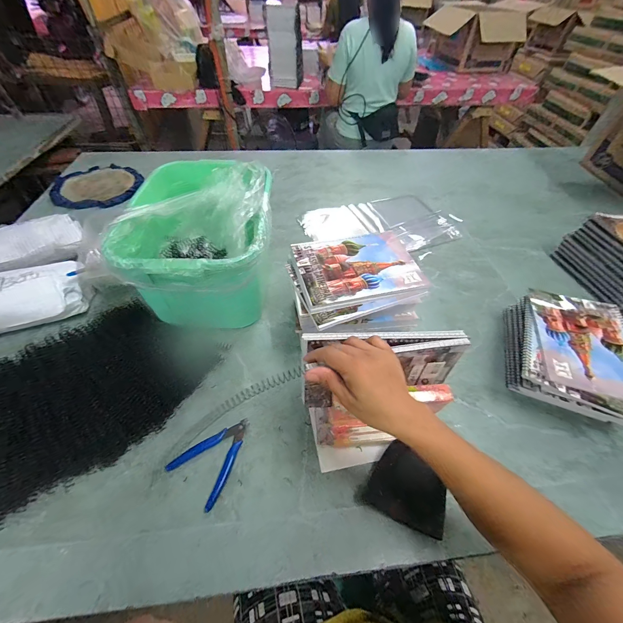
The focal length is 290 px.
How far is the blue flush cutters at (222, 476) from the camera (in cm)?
42.2
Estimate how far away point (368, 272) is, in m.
0.481
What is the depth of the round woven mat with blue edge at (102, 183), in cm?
90.7
